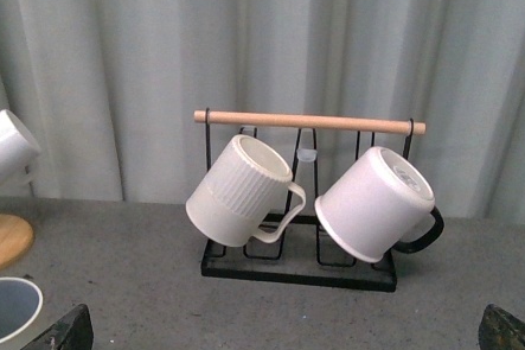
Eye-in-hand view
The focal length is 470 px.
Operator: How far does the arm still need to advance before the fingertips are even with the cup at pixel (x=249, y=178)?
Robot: 34.5 centimeters
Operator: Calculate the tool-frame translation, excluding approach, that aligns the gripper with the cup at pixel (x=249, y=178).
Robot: 0.2 centimeters right, 13.7 centimeters down
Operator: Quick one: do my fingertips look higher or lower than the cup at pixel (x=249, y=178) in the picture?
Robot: lower
